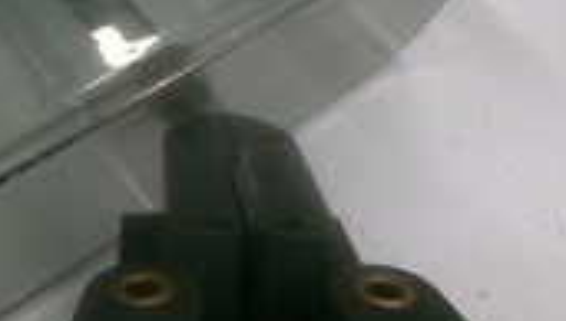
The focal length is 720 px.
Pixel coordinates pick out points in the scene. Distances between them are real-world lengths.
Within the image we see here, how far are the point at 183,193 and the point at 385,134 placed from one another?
0.07 metres

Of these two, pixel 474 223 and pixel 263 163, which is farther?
pixel 474 223

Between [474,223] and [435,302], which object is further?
[474,223]

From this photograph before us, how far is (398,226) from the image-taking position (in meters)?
0.14

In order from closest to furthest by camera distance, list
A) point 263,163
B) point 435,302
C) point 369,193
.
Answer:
point 435,302, point 263,163, point 369,193

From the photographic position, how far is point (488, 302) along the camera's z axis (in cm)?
13.5

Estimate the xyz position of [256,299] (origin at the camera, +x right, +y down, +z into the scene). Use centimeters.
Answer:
(-0.3, 1.5, 7.6)

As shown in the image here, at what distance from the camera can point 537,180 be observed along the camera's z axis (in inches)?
5.93

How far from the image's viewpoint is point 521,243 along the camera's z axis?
0.14m

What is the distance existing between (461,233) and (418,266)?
1.2cm

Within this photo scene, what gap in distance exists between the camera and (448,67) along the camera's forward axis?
160 millimetres

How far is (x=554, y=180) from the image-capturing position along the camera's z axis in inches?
5.97

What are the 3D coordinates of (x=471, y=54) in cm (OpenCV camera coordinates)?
(4.0, -2.3, 16.4)

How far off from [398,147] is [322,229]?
0.07 meters

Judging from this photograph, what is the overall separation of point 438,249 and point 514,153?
0.096 feet

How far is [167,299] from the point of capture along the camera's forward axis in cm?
6.8

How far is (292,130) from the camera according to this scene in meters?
0.14

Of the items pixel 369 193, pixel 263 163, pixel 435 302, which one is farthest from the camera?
pixel 369 193

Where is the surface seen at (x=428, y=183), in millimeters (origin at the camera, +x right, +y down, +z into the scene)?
(27, 4, 144)

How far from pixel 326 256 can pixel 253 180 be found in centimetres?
1.5

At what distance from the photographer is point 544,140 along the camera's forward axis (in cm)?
15.6

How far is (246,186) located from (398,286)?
2.3 centimetres
